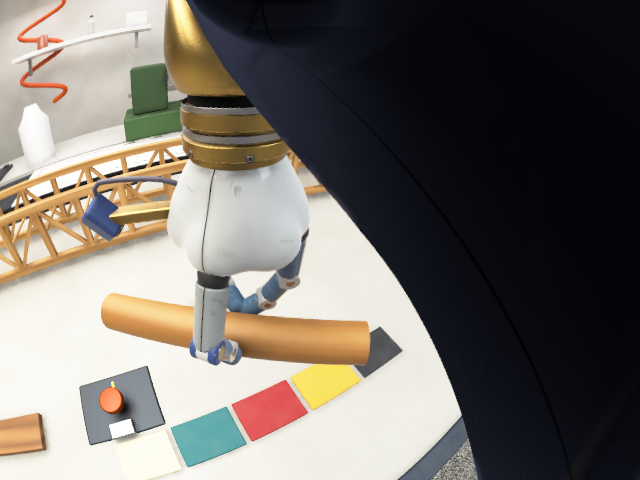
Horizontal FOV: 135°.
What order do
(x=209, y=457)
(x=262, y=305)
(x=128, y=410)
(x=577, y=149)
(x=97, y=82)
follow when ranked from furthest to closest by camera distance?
(x=97, y=82) → (x=128, y=410) → (x=209, y=457) → (x=262, y=305) → (x=577, y=149)

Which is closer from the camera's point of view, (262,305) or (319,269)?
(262,305)

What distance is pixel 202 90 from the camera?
9.0 centimetres

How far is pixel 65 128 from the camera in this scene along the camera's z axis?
5.476 feet

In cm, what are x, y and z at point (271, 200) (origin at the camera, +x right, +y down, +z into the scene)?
(-2.4, -1.9, 13.1)

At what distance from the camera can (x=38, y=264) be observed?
553 millimetres

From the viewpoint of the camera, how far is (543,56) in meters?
0.032

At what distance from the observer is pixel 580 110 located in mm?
29

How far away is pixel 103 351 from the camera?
18.55 inches

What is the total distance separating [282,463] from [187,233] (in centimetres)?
48.8

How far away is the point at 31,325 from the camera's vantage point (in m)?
0.435

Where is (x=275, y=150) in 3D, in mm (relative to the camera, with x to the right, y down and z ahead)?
(-21, -41, 120)

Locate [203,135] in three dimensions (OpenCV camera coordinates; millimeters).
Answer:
(-51, -45, 105)

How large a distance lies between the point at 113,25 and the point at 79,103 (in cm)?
81.1

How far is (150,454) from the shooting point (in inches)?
12.97

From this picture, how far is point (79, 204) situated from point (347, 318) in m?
0.853

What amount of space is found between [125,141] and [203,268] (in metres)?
1.981

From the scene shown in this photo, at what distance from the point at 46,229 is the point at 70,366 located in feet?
1.477

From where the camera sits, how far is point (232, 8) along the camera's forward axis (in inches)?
2.69

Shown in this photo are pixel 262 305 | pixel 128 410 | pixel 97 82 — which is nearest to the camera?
pixel 262 305

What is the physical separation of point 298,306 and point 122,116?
2724mm

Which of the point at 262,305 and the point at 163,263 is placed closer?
the point at 262,305

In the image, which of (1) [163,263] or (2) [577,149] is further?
(1) [163,263]
